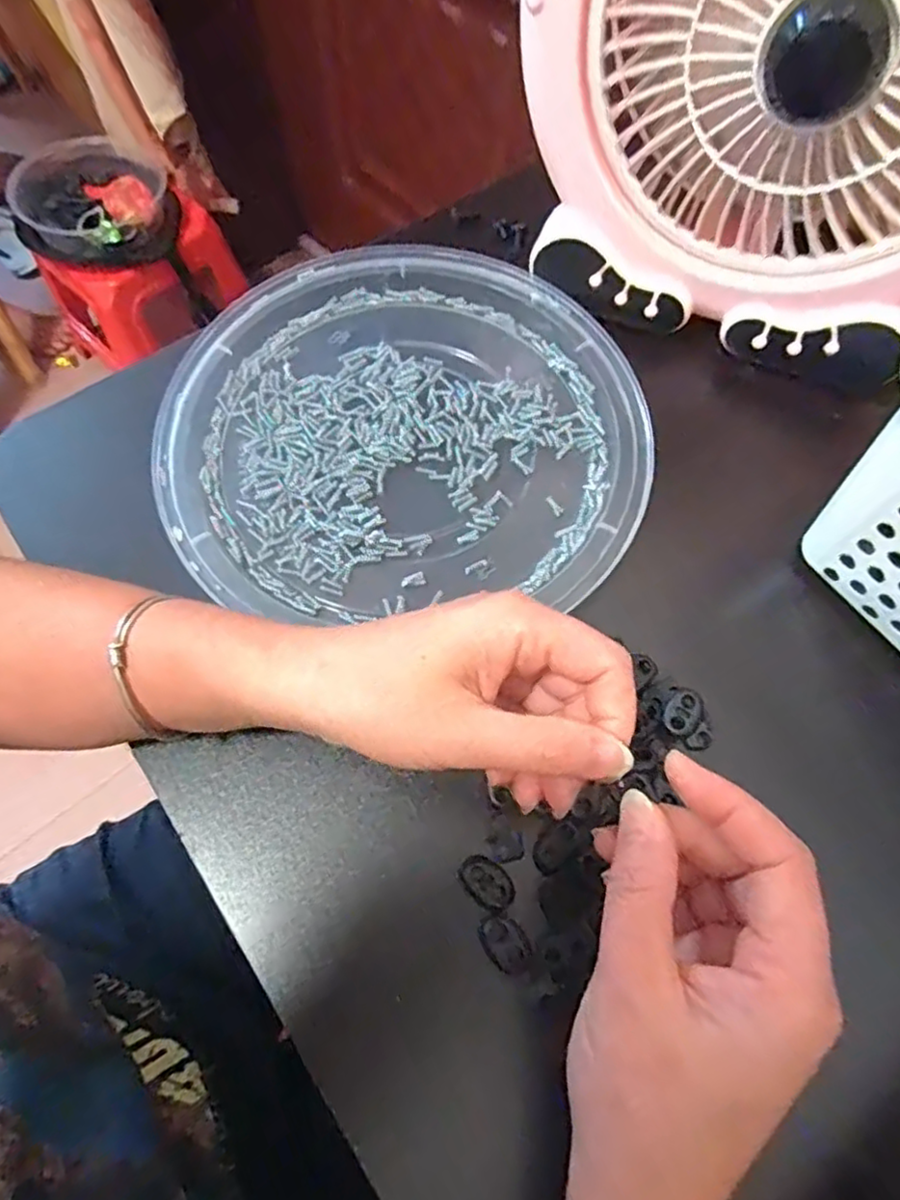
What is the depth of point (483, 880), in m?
0.257
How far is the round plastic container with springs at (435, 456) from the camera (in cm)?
33.6
